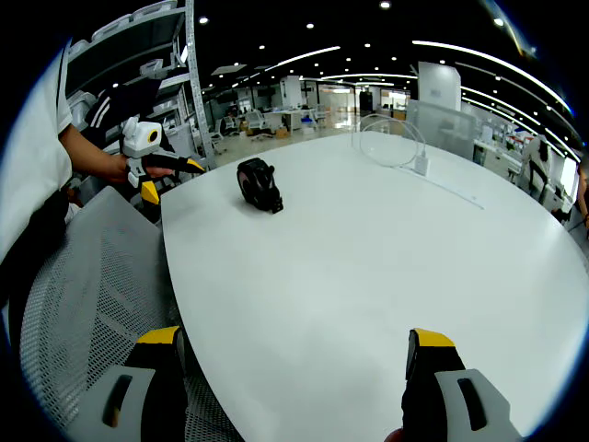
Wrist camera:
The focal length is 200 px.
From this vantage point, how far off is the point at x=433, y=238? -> Approx. 23.9 cm
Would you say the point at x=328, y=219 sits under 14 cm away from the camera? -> Nope
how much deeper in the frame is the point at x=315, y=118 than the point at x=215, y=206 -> Approx. 418.2 cm
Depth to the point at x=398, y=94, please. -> Approx. 416.0 cm
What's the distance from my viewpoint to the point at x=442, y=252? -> Approx. 21.7 cm
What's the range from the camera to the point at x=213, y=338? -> Approx. 16.2 cm
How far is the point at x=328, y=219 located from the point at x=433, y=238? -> Approx. 16.8 cm
